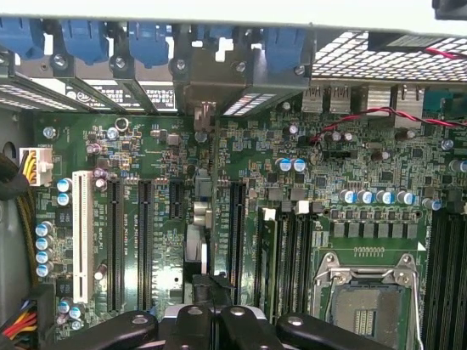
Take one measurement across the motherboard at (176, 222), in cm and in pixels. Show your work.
Physical size ~ 27.4 cm
Edge pixels: (36, 215), (430, 235)
Size in pixels = sqrt((430 - 36)**2 + (235 - 215)**2) = 395 px
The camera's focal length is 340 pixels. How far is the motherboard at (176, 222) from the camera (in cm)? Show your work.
Distance = focal length * physical size / size in pixels = 340 * 27.4 / 395 = 23.6 cm
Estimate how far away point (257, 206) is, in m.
0.228
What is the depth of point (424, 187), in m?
0.232
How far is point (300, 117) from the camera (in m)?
0.222
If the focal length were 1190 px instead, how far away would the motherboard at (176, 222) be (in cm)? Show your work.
Distance = focal length * physical size / size in pixels = 1190 * 27.4 / 395 = 82.5 cm
